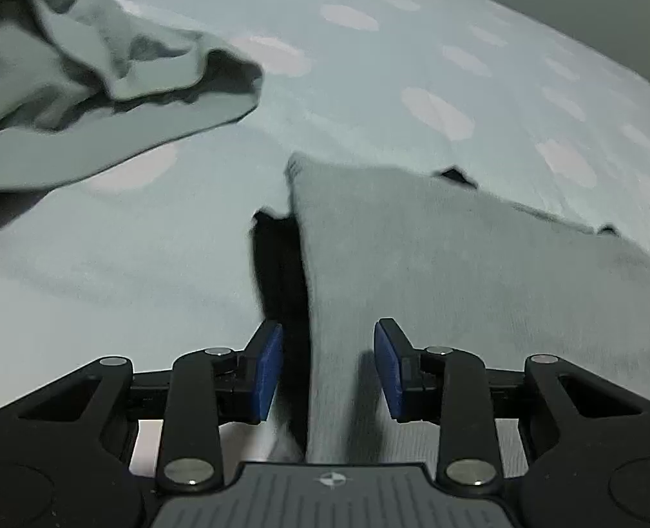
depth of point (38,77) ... 19.6 cm
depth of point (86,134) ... 22.8 cm
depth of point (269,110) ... 30.1 cm
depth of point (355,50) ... 41.4 cm
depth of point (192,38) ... 29.1 cm
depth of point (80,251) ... 19.1 cm
